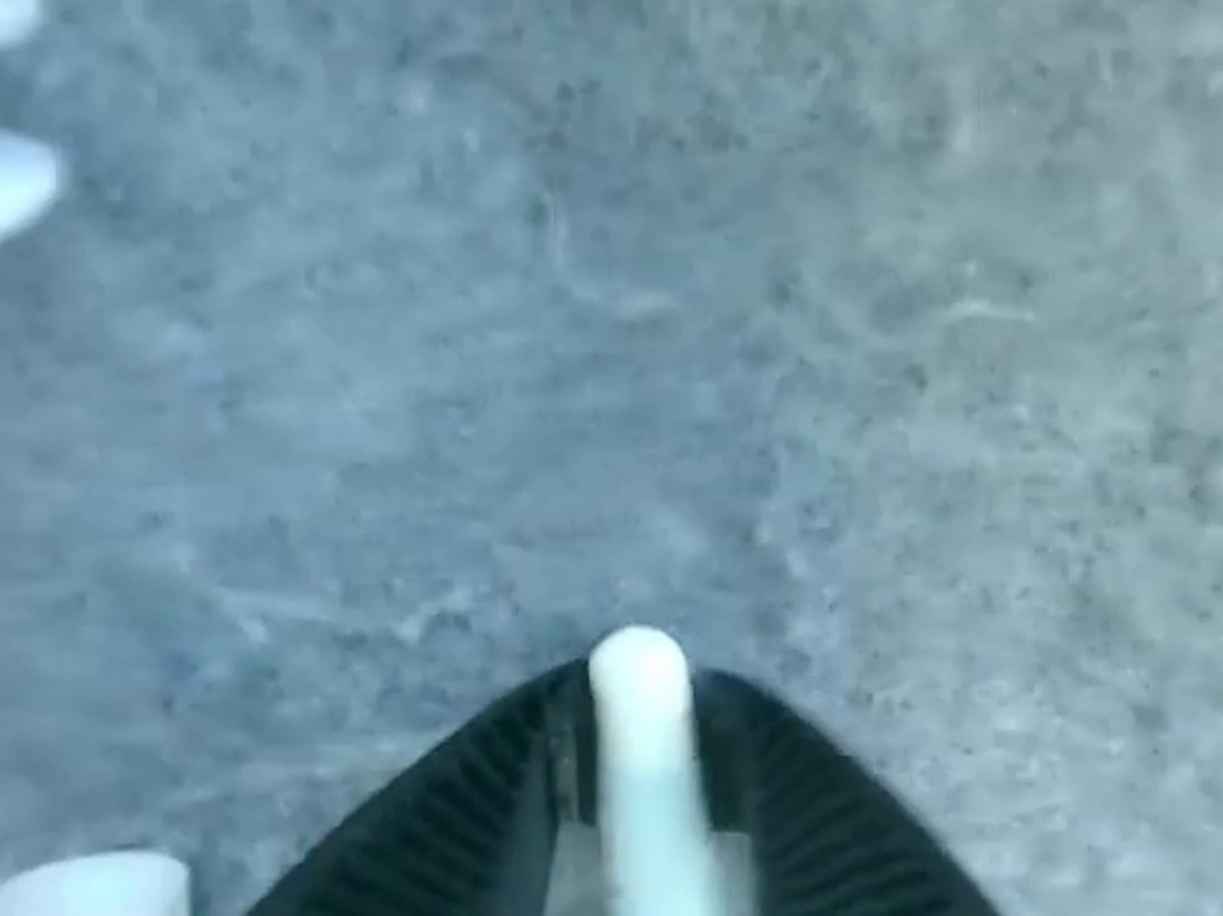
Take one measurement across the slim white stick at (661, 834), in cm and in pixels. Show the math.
Real span ≈ 1.2 cm
Edge pixels: (603, 839), (708, 831)
Span in pixels = √((708 - 603)² + (839 - 831)²) = 105 px
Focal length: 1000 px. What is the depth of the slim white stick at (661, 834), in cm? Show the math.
Distance = focal length × real span / span in pixels = 1000 × 1.2 / 105 = 11.4 cm
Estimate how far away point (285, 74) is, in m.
0.115
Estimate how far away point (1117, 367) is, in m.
0.123
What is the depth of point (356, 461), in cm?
11.6
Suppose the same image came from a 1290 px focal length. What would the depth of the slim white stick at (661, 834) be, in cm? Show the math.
Distance = focal length × real span / span in pixels = 1290 × 1.2 / 105 = 14.7 cm
